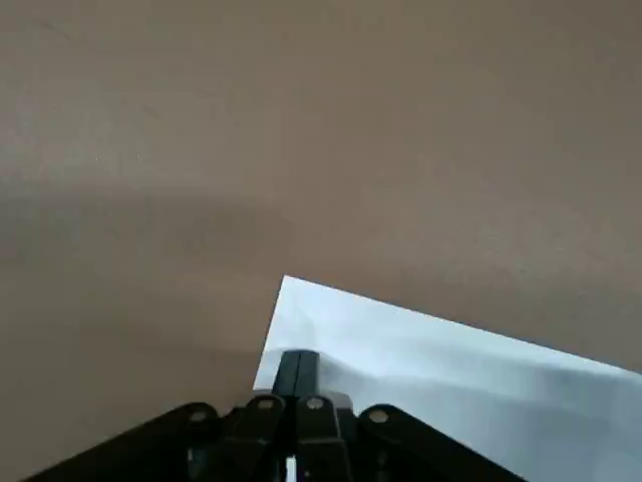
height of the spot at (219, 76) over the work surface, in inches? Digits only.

0.0

